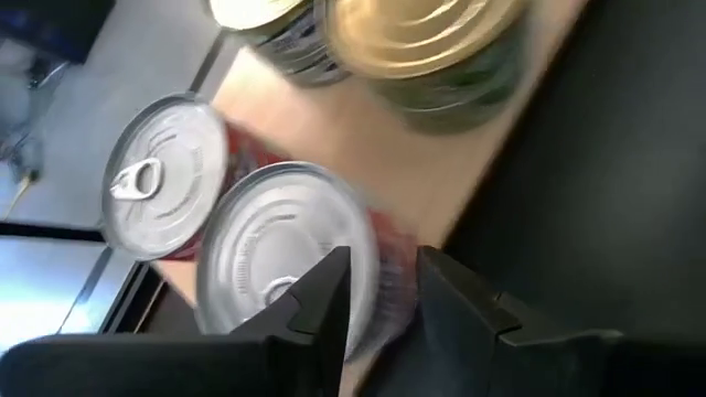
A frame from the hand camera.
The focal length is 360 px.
Q: What's the approach-axis offset to the can lid at [168, 163] from the fingertips?
A: About 7.1 centimetres.
Q: What's the approach-axis offset to the gold-lidded can at [435, 51] from the fingertips?
A: About 3.9 centimetres.
Q: gripper to the can lid at [168, 163]: go left or go right?
A: Left.
Q: Identify whether the end effector should move up or down in the wrist image to point at the can lid at [168, 163].
A: Up.
Q: The gold-lidded can at [435, 51]: lateral and vertical shift needed to align the TCP?
A: Right by 1.8 centimetres, up by 6.3 centimetres.
